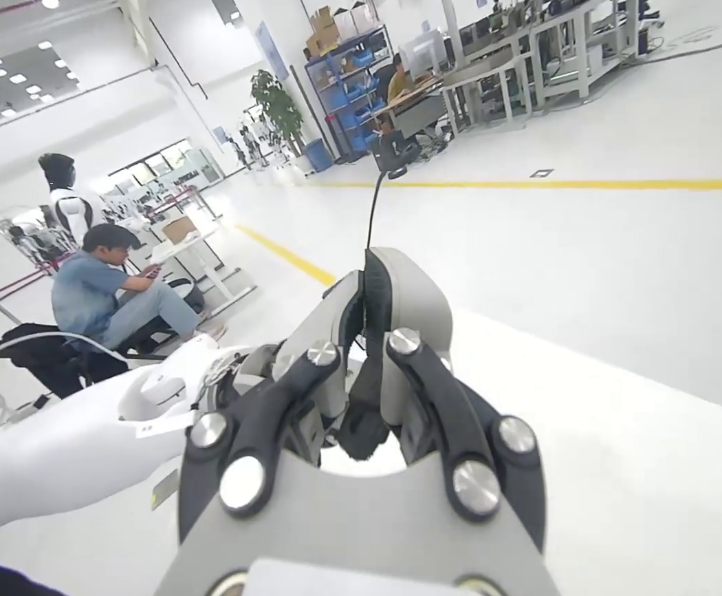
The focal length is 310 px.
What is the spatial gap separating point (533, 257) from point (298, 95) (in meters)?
4.976

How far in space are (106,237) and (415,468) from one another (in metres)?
2.517

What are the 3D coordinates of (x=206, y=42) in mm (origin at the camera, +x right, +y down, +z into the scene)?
(-3051, -5061, 5566)

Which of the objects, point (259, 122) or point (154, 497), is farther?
point (259, 122)

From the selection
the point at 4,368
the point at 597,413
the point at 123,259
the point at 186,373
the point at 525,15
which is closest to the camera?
the point at 186,373

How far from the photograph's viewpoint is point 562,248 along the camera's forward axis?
1.595 metres

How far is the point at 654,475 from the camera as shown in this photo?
0.329 m

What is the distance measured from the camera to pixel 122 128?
5566 millimetres

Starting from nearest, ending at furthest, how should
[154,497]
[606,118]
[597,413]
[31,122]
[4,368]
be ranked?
[597,413]
[154,497]
[606,118]
[4,368]
[31,122]

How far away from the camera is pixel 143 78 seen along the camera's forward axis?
5513 millimetres

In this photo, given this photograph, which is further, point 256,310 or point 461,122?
point 461,122

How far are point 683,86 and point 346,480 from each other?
3841mm

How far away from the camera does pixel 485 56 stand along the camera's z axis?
3340mm

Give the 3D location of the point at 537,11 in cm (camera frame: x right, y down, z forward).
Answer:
(176.6, -287.2, 277.3)

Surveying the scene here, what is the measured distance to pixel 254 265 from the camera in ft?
10.936

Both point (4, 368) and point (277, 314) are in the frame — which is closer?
point (277, 314)

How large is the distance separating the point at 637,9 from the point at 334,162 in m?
4.315

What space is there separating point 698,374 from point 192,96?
26.015ft

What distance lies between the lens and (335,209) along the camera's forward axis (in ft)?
12.034

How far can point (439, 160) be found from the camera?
345.4 centimetres

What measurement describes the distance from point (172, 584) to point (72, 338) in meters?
2.452

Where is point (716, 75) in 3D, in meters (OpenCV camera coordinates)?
(2.775, -1.742, 2.192)

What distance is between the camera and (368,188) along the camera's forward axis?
147.58 inches
